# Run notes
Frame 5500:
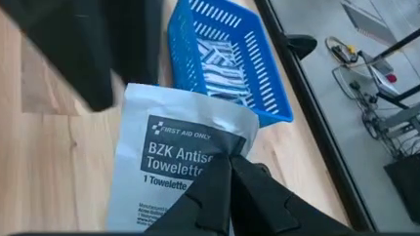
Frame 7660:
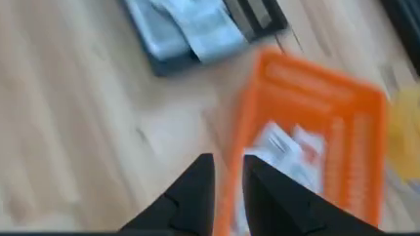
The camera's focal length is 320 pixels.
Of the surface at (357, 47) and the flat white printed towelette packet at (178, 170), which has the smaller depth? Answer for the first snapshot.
the flat white printed towelette packet at (178, 170)
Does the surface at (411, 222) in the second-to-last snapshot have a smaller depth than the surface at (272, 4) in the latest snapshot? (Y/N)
N
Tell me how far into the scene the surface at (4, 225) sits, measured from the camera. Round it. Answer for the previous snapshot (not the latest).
roughly 0.2m
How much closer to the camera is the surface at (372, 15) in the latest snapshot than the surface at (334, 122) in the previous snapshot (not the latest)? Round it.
2.2m
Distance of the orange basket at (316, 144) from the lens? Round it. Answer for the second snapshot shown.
roughly 0.3m
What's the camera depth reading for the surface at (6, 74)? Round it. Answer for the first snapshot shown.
roughly 0.2m
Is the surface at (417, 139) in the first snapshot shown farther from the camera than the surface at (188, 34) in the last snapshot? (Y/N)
Y
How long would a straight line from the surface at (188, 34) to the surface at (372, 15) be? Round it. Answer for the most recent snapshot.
roughly 0.2m
